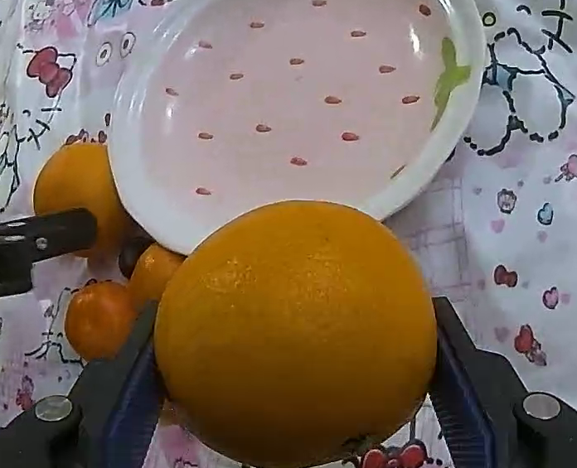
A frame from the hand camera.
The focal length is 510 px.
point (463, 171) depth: 20.3 cm
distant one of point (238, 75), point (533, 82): Point (238, 75)
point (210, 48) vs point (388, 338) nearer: Point (388, 338)
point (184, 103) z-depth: 28.5 cm
